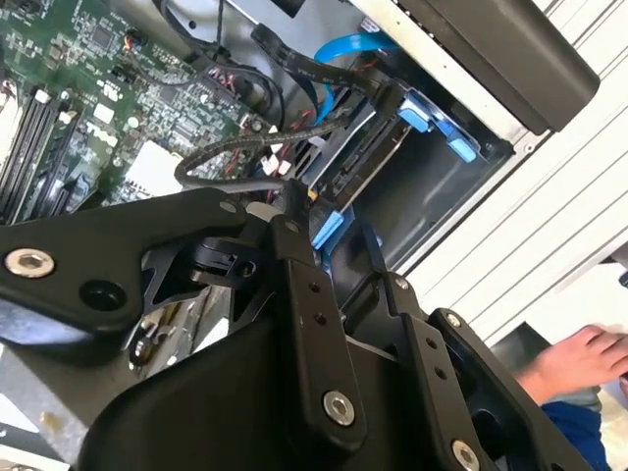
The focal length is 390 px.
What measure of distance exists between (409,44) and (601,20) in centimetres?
25.1

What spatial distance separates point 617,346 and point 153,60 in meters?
0.758

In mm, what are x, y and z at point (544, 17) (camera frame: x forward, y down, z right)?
(168, -95, 101)

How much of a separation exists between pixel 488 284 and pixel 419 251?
264 mm

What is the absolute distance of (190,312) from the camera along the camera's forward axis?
0.330 m

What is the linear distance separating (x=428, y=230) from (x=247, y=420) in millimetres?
185

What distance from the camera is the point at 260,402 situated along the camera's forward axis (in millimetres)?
68

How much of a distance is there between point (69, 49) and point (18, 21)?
37mm

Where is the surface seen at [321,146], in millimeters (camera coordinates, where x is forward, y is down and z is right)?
(252, -57, 6)

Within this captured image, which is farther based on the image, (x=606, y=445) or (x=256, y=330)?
(x=606, y=445)

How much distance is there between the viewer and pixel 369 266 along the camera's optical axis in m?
0.130

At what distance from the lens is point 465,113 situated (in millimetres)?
191

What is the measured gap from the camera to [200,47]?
0.983ft

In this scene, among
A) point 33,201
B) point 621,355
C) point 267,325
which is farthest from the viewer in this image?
point 621,355

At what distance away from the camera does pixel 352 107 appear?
22.8 centimetres

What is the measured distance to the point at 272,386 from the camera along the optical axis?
2.84 inches

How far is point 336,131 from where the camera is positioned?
0.789ft

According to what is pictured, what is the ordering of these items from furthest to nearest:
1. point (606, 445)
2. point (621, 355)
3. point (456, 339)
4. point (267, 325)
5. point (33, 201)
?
point (606, 445)
point (621, 355)
point (33, 201)
point (456, 339)
point (267, 325)

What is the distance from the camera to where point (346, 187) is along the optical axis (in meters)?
0.219

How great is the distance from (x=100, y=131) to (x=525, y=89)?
0.317m

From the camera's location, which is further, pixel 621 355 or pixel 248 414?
pixel 621 355

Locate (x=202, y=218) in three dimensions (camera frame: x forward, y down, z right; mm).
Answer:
(99, -4, -28)
